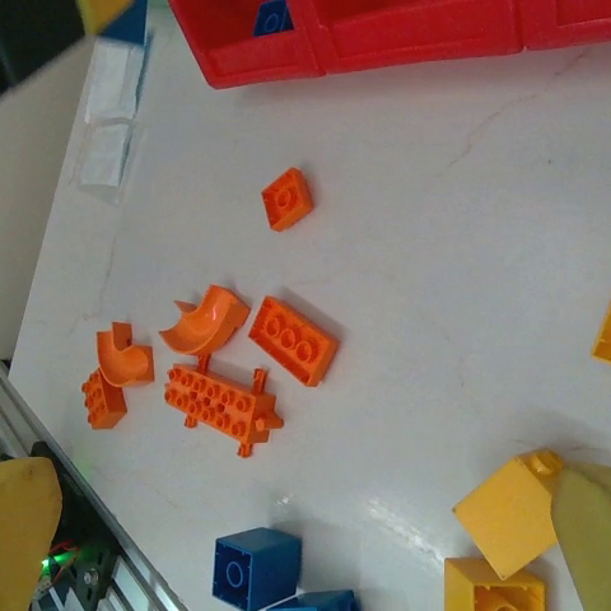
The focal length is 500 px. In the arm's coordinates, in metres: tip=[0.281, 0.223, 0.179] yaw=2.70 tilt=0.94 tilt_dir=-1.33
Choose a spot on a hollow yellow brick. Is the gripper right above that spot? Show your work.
Hollow yellow brick: at (507, 514)
Going straight down, the gripper lands at: (544, 446)
Gap right in the image ~ -0.012 m
Gap up in the image ~ -0.026 m
Image right, in the arm's axes = (cos(yaw), sin(yaw)) = (cos(2.70), sin(2.70)) = (-0.904, 0.427)
Image up, in the arm's axes = (-sin(yaw), cos(yaw)) = (-0.427, -0.904)
Move = gap right * image right + gap up * image up = -0.012 * (-0.904, 0.427) + (-0.026) * (-0.427, -0.904) = (0.022, 0.018) m
Goal = tip + move = (0.281, 0.223) + (0.022, 0.018) = (0.303, 0.241) m
Distance to move = sqrt(0.022**2 + 0.018**2) = 0.028 m
Lined up (within 0.02 m)? 0.028 >= 0.02, so no
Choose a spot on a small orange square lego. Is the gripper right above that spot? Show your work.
Small orange square lego: at (289, 203)
Going straight down, the gripper lands at: (544, 446)
Gap right in the image ~ -0.145 m
Gap up in the image ~ 0.148 m
Image right, in the arm's axes = (cos(yaw), sin(yaw)) = (cos(2.70), sin(2.70)) = (-0.904, 0.427)
Image up, in the arm's axes = (-sin(yaw), cos(yaw)) = (-0.427, -0.904)
Move = gap right * image right + gap up * image up = -0.145 * (-0.904, 0.427) + 0.148 * (-0.427, -0.904) = (0.068, -0.196) m
Goal = tip + move = (0.281, 0.223) + (0.068, -0.196) = (0.349, 0.027) m
Distance to move = sqrt(0.068**2 + (-0.196)**2) = 0.207 m
Lined up (within 0.02 m)? 0.207 >= 0.02, so no
